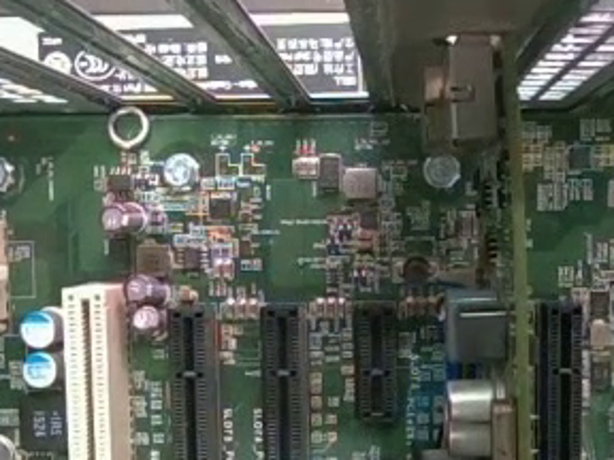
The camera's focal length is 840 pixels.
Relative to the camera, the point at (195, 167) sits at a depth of 19.3 cm.
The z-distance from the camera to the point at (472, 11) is 10.7 cm.
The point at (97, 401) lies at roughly 18.6 cm from the camera.
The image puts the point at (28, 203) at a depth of 19.6 cm.
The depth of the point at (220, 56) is 14.4 cm.
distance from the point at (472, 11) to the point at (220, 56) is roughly 5.1 cm
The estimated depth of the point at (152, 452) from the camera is 19.2 cm.
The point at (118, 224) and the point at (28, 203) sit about 2.3 cm from each other.
